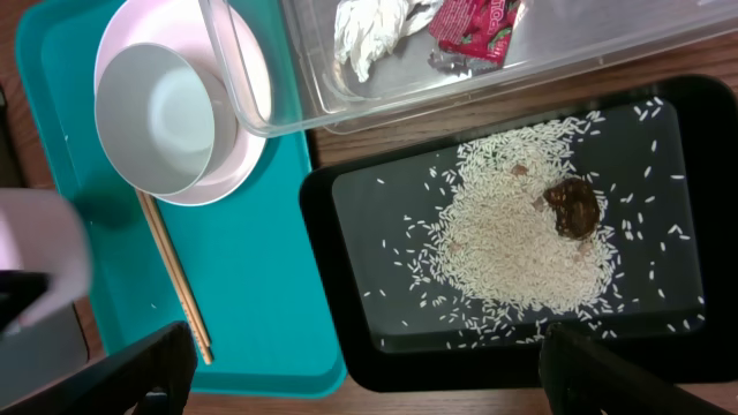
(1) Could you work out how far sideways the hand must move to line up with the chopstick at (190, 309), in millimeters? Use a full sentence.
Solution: The side-to-side move that centers the gripper on the chopstick at (190, 309) is 184 mm to the left.
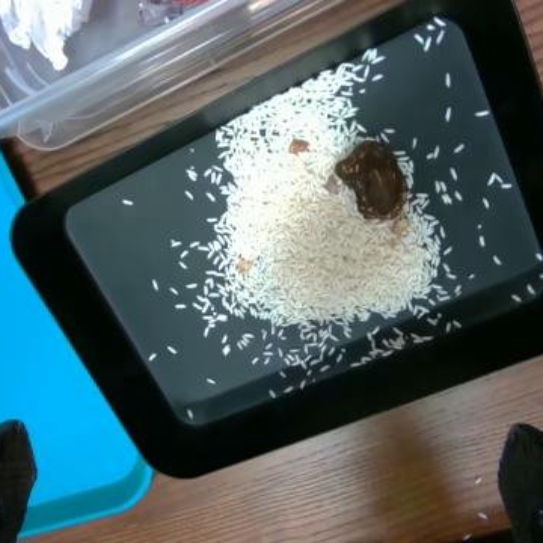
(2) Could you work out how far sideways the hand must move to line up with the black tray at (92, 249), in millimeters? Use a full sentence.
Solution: The side-to-side move that centers the gripper on the black tray at (92, 249) is 106 mm to the left.
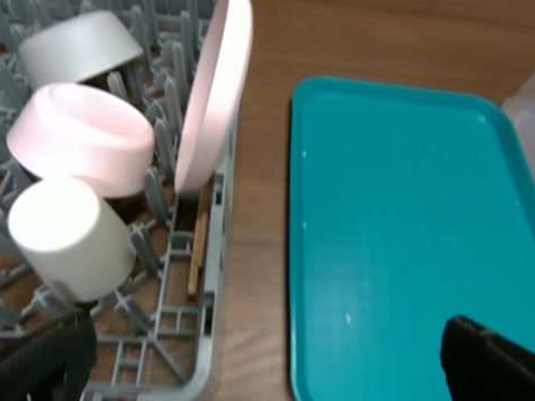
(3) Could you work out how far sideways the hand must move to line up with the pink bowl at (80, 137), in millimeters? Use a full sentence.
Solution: The side-to-side move that centers the gripper on the pink bowl at (80, 137) is 140 mm to the left.
